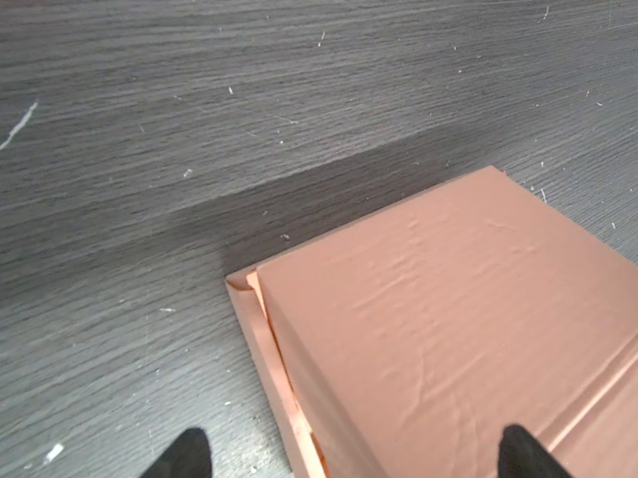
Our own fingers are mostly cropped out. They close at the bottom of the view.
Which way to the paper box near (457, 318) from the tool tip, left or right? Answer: Right!
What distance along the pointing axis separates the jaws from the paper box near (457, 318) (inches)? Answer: Close to 2.1 inches.
